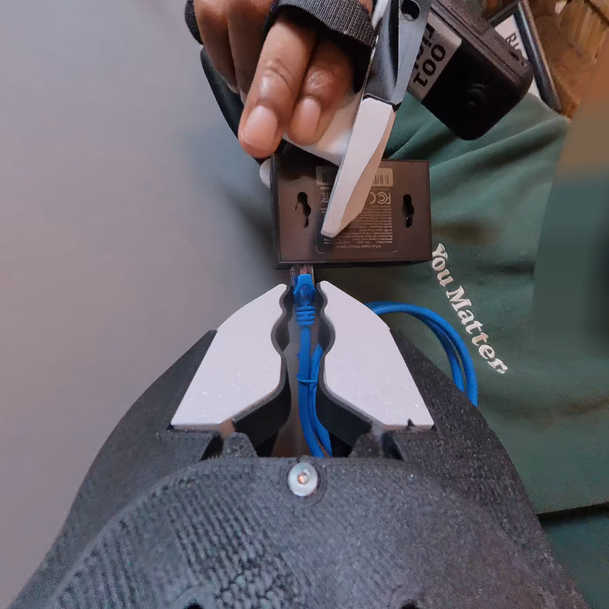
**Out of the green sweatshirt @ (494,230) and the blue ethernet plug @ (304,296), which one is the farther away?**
The green sweatshirt is more distant.

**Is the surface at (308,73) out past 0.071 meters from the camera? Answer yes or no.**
Yes.

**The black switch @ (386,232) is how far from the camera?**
Close to 0.136 meters.

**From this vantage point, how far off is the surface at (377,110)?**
Roughly 0.104 meters from the viewpoint.

